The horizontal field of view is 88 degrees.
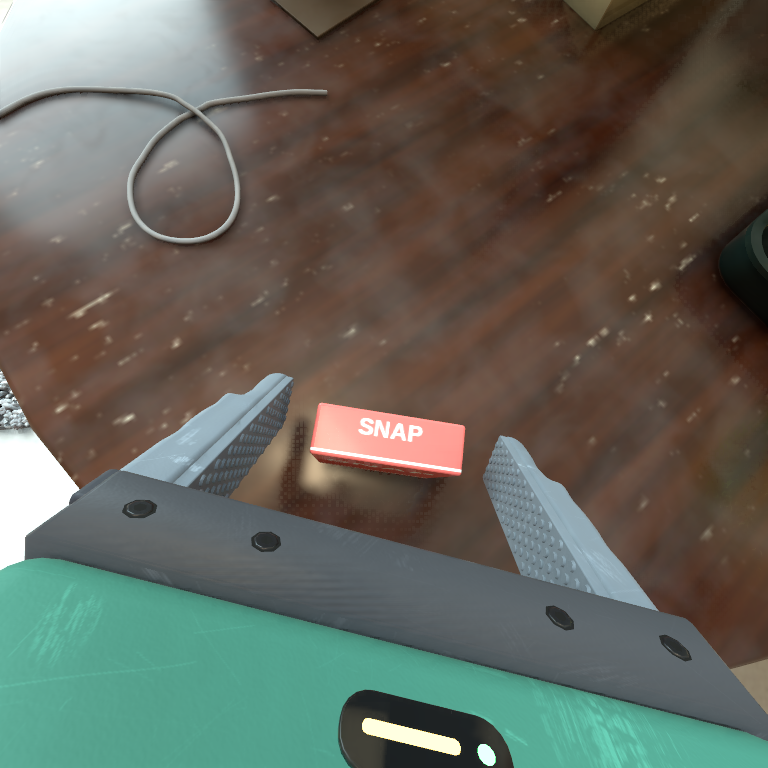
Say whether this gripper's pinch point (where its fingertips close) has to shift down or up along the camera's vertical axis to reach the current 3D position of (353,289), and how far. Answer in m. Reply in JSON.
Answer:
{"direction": "up", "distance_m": 0.083}

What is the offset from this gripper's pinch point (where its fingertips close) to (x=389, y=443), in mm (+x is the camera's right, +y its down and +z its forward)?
(-1, 4, -17)

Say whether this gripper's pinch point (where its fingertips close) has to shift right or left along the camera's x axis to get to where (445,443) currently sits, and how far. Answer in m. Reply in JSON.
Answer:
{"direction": "right", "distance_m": 0.023}

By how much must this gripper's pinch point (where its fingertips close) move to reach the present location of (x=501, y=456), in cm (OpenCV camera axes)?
(4.8, 1.1, -1.1)

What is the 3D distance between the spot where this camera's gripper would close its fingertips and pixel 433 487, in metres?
0.07

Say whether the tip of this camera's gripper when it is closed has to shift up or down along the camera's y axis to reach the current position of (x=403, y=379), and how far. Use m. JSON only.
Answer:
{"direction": "up", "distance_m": 0.024}

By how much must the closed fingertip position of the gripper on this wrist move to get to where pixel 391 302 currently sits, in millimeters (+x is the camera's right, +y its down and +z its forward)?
(2, -75, 76)

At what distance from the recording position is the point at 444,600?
63 millimetres

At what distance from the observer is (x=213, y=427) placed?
11.5 cm

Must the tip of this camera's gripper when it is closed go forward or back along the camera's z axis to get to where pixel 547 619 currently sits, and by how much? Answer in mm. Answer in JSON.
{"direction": "back", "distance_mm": 119}

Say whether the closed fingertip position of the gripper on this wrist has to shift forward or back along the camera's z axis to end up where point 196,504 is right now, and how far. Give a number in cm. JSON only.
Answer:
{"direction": "back", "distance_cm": 11.7}

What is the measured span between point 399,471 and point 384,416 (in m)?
0.04

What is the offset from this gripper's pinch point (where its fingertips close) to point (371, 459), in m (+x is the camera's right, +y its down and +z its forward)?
(-0.008, 0.010, -0.019)

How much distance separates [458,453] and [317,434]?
0.199ft

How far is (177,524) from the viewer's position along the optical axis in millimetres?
62

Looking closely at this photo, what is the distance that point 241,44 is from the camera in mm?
300

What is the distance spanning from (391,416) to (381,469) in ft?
0.15

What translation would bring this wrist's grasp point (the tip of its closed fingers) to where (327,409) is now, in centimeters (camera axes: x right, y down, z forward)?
(-2.7, -1.0, -1.6)

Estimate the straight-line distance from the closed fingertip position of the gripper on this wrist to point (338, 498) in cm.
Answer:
6.8

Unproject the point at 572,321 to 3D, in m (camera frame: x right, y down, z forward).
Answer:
(0.129, -0.043, 0.272)
